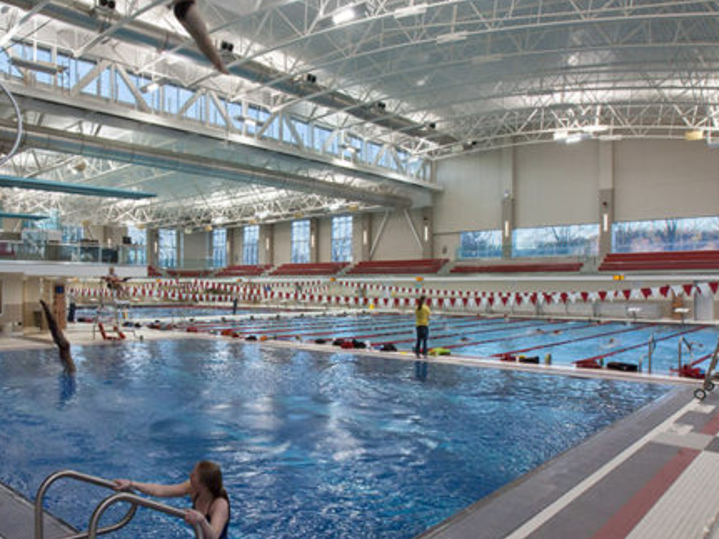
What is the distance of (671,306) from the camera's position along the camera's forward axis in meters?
31.8

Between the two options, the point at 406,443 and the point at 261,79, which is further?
the point at 261,79

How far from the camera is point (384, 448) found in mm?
7080

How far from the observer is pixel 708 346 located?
19661mm

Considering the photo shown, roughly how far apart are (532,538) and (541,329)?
71.1ft

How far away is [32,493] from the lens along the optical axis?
4.78 m

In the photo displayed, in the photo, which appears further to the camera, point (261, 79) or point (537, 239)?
point (537, 239)

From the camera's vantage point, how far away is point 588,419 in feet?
28.7

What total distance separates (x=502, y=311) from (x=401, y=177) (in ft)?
32.3

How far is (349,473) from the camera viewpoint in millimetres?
6126

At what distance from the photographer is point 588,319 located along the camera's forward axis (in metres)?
31.0

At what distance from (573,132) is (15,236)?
80.1 ft

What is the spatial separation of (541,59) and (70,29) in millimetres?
17956

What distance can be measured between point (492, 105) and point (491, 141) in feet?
19.9

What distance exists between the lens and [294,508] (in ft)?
16.7

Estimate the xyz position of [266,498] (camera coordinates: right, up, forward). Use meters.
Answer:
(-0.96, -2.29, 5.29)

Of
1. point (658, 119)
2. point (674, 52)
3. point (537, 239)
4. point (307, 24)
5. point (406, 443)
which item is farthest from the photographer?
point (537, 239)

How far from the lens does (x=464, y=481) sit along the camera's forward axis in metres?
6.01

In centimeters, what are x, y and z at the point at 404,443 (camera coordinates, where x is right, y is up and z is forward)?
(51, -228, 733)

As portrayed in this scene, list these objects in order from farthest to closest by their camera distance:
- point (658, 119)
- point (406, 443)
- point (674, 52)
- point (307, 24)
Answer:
1. point (658, 119)
2. point (674, 52)
3. point (307, 24)
4. point (406, 443)

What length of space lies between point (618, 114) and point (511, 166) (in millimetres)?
6438

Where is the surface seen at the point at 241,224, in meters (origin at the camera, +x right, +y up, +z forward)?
(-11.72, 4.35, 51.17)
